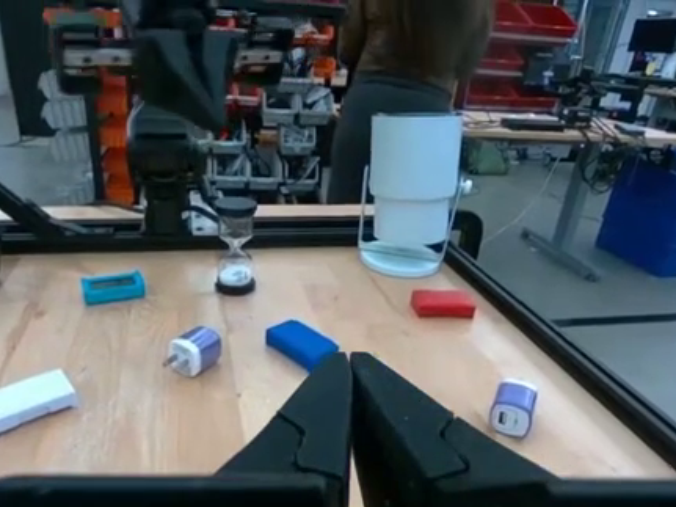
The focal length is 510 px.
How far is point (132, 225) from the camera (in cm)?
69.1
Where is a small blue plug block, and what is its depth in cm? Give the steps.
Position in the image: (109, 289)
Opposite edges: (84, 292), (143, 283)
Apparent span = sqrt((143 - 84)**2 + (292 - 283)**2) = 60 px
Real span ~ 6.0 cm
Distance from the camera = focal length * real span / apparent span = 510 * 6.0 / 60 = 51.0 cm
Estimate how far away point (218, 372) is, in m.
0.44
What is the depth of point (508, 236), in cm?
321.3
